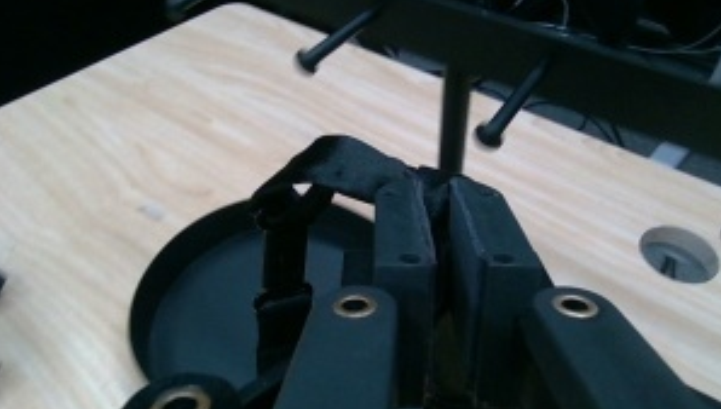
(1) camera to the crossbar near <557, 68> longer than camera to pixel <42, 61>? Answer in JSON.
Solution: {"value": false}
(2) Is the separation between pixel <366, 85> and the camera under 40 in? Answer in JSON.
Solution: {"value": true}
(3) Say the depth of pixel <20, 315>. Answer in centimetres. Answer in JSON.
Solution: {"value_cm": 33.5}
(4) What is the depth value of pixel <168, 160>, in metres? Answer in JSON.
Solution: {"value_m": 0.433}
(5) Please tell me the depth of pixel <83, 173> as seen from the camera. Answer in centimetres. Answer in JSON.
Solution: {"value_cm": 42.8}
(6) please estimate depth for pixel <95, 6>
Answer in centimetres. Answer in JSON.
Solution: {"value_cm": 103.5}
